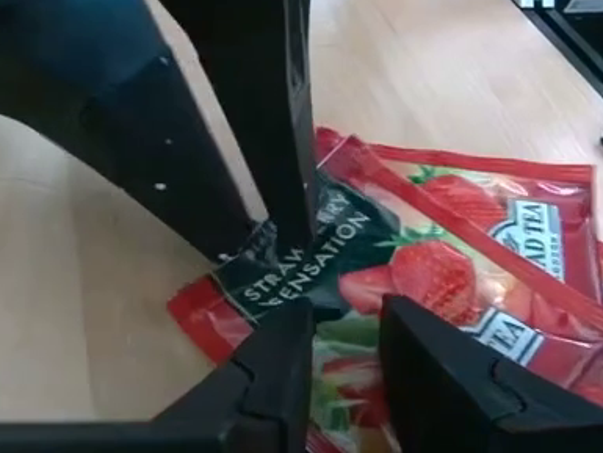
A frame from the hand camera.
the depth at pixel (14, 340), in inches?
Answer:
About 4.0 inches.
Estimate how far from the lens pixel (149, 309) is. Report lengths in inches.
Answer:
About 4.3 inches.
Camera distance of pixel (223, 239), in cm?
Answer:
About 11.8 centimetres.
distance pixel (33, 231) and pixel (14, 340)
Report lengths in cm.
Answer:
About 2.7 centimetres.
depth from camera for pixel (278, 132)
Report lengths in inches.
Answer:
About 3.9 inches.
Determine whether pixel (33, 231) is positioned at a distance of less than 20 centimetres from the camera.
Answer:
Yes.
